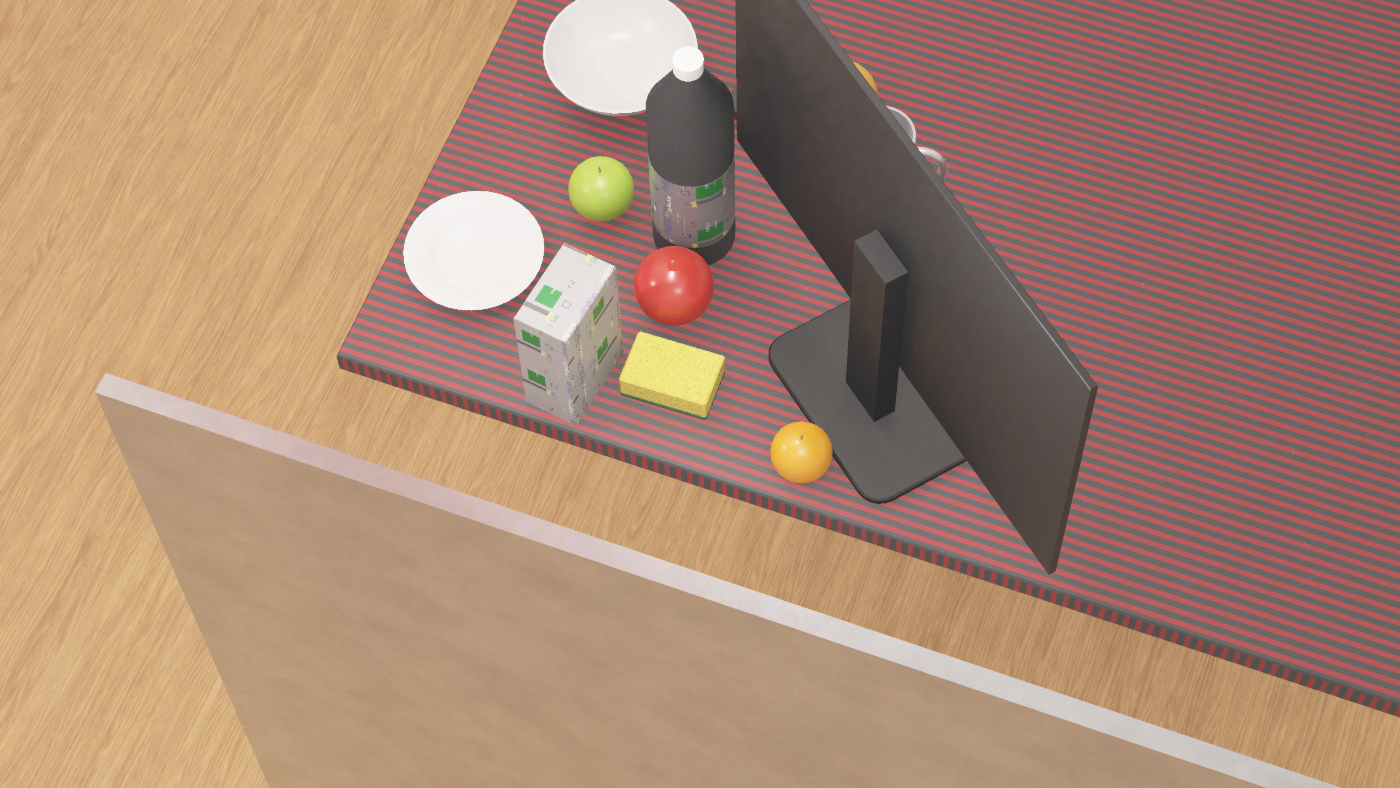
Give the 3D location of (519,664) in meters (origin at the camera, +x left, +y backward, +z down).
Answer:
(0.164, -2.430, 0.246)

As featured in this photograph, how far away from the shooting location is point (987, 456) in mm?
2541

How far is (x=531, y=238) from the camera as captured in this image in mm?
2835

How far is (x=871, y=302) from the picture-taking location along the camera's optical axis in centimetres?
255.2

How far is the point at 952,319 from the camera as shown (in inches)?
96.50

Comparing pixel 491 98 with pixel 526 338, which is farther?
pixel 491 98

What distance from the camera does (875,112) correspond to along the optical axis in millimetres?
2380

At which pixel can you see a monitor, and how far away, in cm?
[913, 290], 251.1 cm

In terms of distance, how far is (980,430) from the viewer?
2.525 m

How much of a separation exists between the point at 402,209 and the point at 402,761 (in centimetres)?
131.4

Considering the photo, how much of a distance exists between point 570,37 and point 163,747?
3.864 feet

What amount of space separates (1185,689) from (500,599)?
58.63 inches

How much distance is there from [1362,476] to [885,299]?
1.815 feet

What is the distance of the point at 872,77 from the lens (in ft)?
9.668

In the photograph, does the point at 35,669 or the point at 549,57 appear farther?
the point at 35,669

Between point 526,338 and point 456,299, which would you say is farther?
point 456,299

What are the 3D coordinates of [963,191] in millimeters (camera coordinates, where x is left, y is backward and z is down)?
(-283, -2872, -218)

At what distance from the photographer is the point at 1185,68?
9.663 ft

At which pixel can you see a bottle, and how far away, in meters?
(692,158), 2.651 meters
